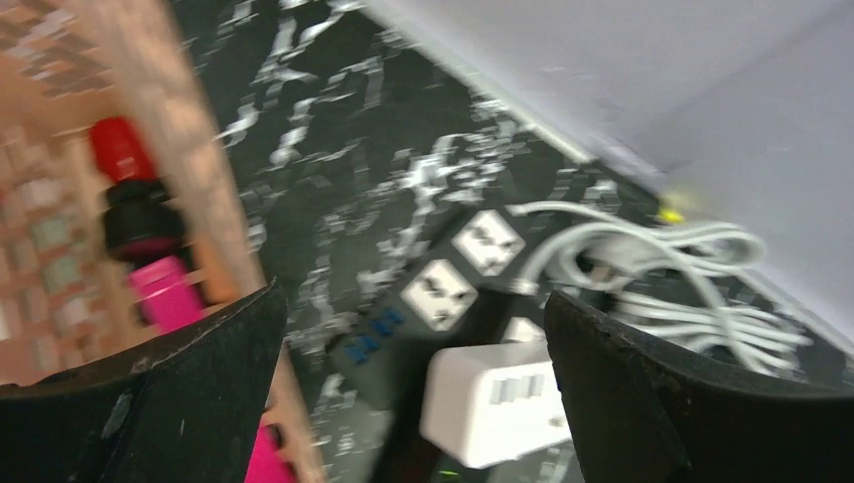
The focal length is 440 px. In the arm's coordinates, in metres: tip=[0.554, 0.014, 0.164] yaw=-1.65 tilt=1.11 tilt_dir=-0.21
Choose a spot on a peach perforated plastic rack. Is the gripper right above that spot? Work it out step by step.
Peach perforated plastic rack: pixel (69, 57)
Spot straight below the gripper: (358, 318)
Error right in the picture ≈ -0.160 m
Error up in the picture ≈ 0.126 m
Picture right, in the arm's axes = (cos(yaw), sin(yaw)) = (cos(-1.65), sin(-1.65)) = (-0.079, -0.997)
Picture up, in the arm's axes = (-sin(yaw), cos(yaw)) = (0.997, -0.079)
Move = error right × picture right + error up × picture up = -0.160 × (-0.079, -0.997) + 0.126 × (0.997, -0.079) = (0.138, 0.150) m
Goal = tip + move = (0.554, 0.014) + (0.138, 0.150) = (0.692, 0.164) m
Distance to move = √(0.138² + 0.150²) = 0.204 m
Lined up (within 0.02 m)? 0.204 ≥ 0.02, so no
